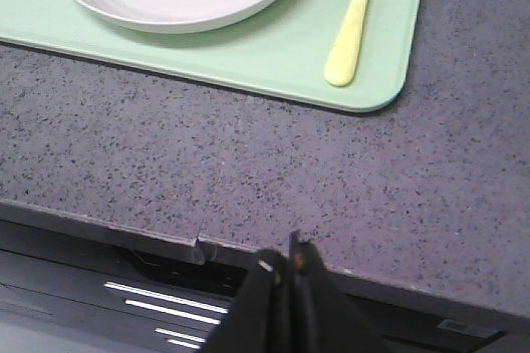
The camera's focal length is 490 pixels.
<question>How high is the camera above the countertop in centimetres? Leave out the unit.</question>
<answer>29.6</answer>
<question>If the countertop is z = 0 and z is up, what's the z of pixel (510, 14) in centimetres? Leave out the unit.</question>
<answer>0.0</answer>
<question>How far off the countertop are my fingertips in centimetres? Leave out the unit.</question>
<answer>17.9</answer>
